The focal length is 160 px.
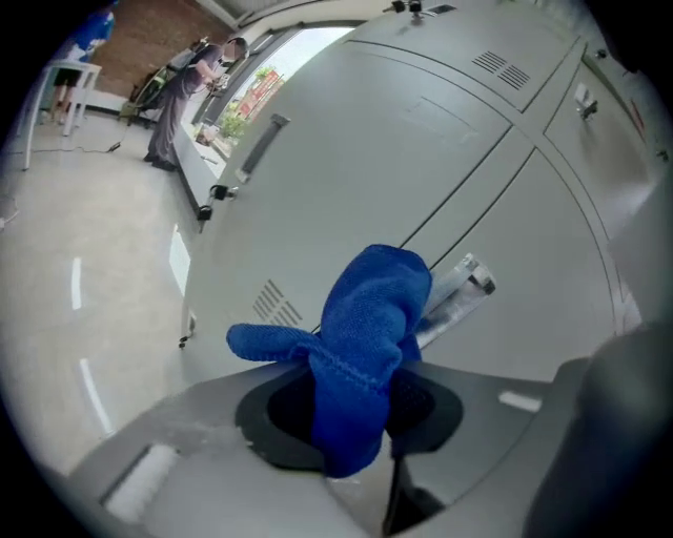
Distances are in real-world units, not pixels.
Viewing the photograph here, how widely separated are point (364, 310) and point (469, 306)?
0.369 ft

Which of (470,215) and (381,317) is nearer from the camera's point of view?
(381,317)

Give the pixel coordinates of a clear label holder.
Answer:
[457,295]

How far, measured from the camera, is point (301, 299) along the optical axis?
18.5 cm

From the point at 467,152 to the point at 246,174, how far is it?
0.271 meters

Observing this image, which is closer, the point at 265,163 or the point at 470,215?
the point at 470,215

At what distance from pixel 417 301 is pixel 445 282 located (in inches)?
2.25

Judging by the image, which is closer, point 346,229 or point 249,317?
point 346,229

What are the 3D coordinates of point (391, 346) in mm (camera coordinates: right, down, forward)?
(27, 38, 75)

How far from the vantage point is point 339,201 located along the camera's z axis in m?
0.151

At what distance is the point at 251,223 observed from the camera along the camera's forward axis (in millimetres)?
199

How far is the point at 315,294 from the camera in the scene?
0.576ft

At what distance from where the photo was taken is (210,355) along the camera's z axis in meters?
0.338

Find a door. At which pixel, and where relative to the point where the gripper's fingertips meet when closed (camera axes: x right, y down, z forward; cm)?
[421, 137], offset (6.8, -17.9, 0.2)

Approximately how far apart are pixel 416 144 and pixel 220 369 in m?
0.591

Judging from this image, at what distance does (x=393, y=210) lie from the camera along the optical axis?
0.438 feet

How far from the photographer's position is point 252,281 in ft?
0.699

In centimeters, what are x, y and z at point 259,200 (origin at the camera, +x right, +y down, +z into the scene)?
(-10.7, -9.6, 18.9)

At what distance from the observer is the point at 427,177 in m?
0.118

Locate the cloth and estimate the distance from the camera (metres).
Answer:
(366,336), 0.075 metres
